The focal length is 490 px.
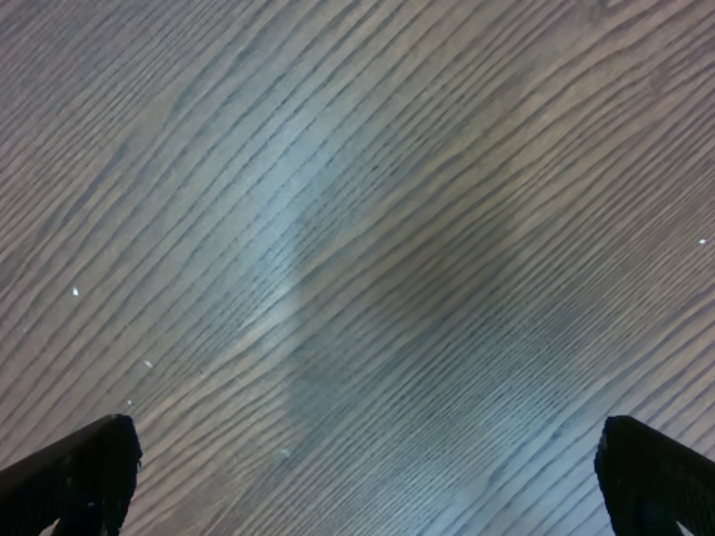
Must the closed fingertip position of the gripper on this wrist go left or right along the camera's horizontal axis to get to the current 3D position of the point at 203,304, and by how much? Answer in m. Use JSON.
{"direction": "left", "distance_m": 0.088}

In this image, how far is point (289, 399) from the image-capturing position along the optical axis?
0.282 m

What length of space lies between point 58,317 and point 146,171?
99 mm

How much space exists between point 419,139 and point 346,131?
0.131 ft

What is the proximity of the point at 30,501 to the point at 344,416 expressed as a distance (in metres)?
0.226

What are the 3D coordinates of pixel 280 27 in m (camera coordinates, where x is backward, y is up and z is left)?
(-0.256, 0.128, 0.041)

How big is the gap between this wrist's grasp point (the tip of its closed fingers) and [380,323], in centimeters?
18.2

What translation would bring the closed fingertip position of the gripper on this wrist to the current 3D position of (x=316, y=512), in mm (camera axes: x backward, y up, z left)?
(-196, -113, 25)

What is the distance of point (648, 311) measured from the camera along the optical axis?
0.902ft

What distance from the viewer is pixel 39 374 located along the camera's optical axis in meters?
0.281

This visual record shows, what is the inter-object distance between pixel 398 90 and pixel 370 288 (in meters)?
0.109

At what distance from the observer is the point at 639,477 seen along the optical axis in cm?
8.0

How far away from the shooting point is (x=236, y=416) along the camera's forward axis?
11.17 inches

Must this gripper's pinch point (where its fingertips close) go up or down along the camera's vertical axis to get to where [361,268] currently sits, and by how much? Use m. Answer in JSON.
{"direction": "up", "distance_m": 0.034}

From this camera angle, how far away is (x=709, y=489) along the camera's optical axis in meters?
0.065

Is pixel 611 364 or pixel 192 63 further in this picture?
pixel 611 364

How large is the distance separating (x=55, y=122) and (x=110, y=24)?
6.1 centimetres

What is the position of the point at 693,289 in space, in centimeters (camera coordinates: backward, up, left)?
(-27.3, -1.2, -19.3)

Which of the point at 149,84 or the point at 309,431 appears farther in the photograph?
the point at 309,431

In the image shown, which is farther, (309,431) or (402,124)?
(309,431)

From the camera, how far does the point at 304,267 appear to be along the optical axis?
10.73 inches

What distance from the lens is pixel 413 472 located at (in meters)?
0.287

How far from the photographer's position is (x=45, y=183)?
0.878 feet

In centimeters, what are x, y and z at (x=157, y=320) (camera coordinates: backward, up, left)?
(-27.7, -3.0, 11.5)

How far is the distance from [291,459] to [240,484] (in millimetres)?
35
